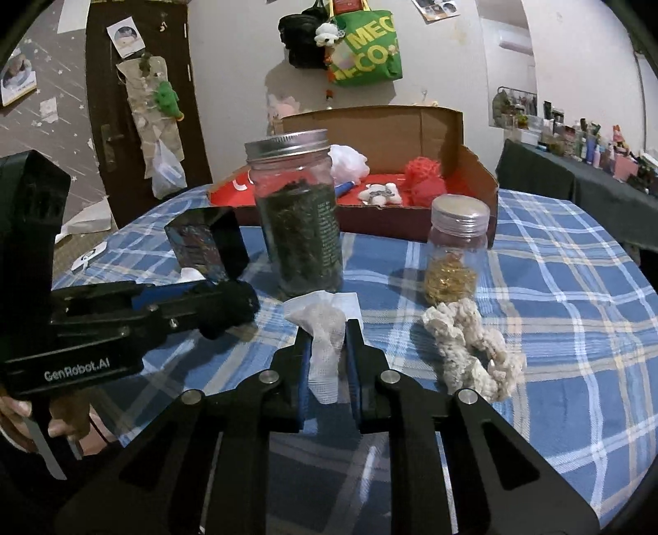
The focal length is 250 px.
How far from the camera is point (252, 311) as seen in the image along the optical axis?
0.159 metres

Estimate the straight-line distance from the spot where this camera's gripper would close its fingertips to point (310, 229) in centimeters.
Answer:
6.9

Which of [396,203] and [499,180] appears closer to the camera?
[396,203]

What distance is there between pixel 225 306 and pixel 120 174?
4.553 feet

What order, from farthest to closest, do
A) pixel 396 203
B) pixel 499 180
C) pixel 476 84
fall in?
pixel 499 180, pixel 476 84, pixel 396 203

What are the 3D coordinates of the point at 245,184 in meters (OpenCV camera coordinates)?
(-0.137, -0.130, 0.398)

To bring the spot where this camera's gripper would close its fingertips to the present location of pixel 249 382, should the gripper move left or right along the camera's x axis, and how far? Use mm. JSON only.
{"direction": "left", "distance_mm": 26}

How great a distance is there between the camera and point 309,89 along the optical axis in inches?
44.82

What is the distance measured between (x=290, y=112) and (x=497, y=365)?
1408 millimetres

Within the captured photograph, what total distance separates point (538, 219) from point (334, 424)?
0.385 metres

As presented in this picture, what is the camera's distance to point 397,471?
0.140ft

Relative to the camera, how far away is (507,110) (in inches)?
33.74

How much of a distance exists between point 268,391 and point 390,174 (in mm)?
478

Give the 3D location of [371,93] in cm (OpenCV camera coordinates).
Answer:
(22.5, -85.6, 106.6)

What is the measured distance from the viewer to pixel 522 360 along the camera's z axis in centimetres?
9.9

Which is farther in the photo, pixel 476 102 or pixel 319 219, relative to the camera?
pixel 476 102

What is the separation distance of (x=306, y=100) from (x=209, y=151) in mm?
821

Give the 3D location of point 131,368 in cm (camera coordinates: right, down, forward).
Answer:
(-7.7, 4.2, 7.1)

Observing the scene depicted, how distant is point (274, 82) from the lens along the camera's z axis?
45.67 inches

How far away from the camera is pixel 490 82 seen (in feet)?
2.669

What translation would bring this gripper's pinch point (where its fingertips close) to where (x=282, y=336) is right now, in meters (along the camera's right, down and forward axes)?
(-0.033, 0.016, 0.046)

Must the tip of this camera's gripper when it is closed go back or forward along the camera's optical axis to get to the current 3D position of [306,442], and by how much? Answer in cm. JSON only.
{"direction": "back", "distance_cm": 2.1}

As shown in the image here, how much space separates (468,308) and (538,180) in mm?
927

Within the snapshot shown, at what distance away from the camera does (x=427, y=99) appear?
99.4 cm

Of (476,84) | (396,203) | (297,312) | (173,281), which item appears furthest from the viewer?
(476,84)

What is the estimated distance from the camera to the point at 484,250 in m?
0.152
